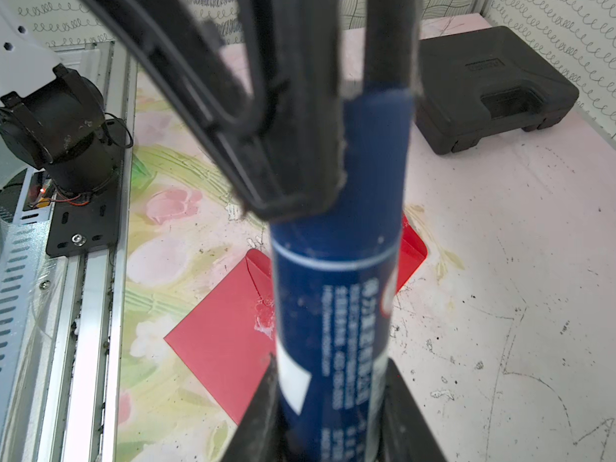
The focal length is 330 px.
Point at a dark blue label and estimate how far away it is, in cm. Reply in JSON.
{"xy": [331, 298], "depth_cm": 5.7}
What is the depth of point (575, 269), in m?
0.40
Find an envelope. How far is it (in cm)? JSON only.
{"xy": [222, 339], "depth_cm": 33.6}
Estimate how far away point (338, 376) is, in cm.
6.3
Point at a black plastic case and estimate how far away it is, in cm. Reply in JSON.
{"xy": [494, 89], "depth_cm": 48.2}
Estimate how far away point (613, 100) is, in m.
0.54
